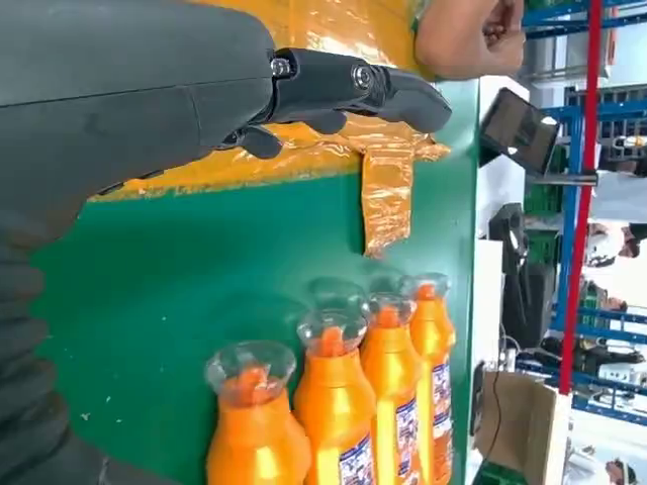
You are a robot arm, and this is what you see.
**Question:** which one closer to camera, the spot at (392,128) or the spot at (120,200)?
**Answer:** spot at (120,200)

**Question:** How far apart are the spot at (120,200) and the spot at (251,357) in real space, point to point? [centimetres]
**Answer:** 14.0

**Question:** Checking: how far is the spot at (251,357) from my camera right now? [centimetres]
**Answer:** 31.5

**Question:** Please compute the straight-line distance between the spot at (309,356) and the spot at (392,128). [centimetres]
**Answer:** 28.4

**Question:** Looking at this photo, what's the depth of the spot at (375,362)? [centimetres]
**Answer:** 46.5

